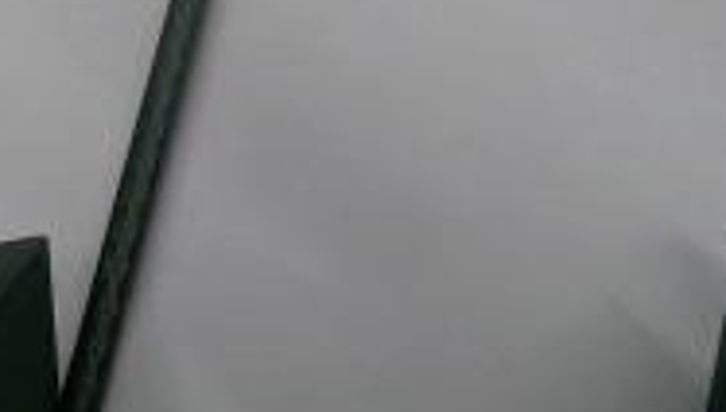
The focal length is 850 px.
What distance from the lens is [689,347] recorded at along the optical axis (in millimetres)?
116

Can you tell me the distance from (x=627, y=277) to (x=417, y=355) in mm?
31

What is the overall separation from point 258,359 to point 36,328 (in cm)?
3.5

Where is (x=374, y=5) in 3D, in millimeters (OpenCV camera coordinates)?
(2, -30, 128)

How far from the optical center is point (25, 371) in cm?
8.0

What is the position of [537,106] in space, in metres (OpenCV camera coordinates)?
(0.025, -0.014, 0.125)

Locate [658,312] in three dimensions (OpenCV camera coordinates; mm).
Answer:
(40, 15, 117)

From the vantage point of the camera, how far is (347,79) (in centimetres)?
12.4

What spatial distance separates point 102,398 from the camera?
0.096m

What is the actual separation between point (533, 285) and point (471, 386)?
0.65 inches

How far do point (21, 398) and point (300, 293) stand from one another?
0.142 feet

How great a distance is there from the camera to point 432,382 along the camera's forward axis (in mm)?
112

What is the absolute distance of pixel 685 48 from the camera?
5.03 inches

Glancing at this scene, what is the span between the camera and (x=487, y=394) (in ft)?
0.368

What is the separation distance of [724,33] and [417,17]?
45 mm

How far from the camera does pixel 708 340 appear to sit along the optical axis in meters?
0.113

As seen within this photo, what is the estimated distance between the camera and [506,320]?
11.5cm

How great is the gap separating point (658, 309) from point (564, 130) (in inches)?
1.10
